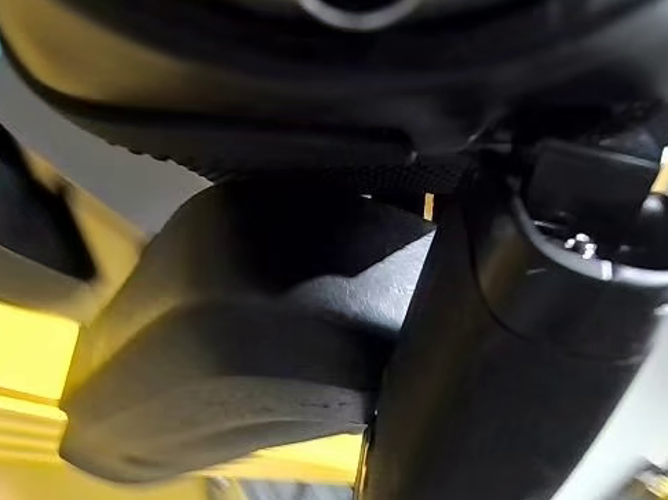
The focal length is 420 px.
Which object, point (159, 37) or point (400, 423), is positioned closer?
point (159, 37)

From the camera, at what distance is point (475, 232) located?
65mm

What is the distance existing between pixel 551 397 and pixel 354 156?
5.2cm

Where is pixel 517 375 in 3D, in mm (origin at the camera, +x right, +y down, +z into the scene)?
(30, 21, 67)

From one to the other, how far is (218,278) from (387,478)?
0.187 ft

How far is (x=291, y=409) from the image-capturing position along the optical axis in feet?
0.329

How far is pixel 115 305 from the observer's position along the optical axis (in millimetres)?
120

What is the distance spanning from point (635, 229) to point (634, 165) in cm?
1.1

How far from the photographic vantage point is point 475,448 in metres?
0.076

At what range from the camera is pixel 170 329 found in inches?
3.77

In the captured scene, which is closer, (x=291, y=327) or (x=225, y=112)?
(x=225, y=112)

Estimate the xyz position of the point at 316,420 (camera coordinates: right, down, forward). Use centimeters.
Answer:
(-0.5, 4.2, 10.2)

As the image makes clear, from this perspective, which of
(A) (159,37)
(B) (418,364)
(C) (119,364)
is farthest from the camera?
(C) (119,364)

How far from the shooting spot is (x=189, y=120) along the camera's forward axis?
0.064 m

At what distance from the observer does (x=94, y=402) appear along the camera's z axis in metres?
0.118

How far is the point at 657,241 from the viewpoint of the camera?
0.198 feet

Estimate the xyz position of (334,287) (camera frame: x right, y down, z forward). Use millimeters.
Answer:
(0, 9, 91)

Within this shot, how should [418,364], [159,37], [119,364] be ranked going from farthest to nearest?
[119,364] > [418,364] > [159,37]

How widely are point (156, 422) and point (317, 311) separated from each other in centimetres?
5.7

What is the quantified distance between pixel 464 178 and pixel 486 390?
3.7cm

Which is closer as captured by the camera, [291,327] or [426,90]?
[426,90]

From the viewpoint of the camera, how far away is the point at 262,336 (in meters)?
0.091
